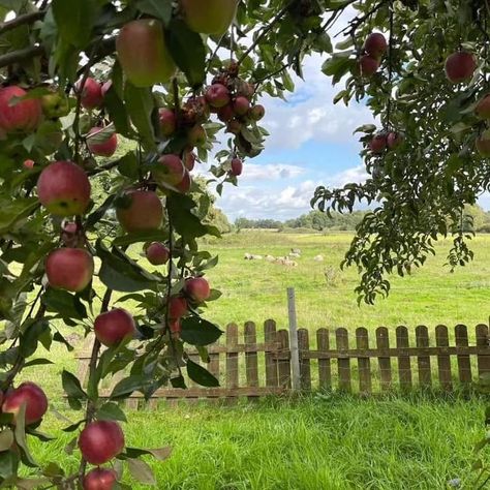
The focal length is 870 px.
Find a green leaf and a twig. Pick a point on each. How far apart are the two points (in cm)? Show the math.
Green leaf: at (187, 52), depth ~ 99.5 cm
Twig: at (91, 373), depth ~ 110.6 cm
Offset across the image ~ 40.3 cm
Depth offset = 110.6 - 99.5 = 11.1 cm
Straight-line distance = sqrt(offset across the image**2 + depth offset**2) = sqrt(40.3**2 + 11.1**2) = 41.8 cm
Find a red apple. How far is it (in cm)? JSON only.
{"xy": [145, 53], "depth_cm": 99.3}
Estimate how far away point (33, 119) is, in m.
1.055
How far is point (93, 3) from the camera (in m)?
0.971
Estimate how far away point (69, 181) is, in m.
1.048
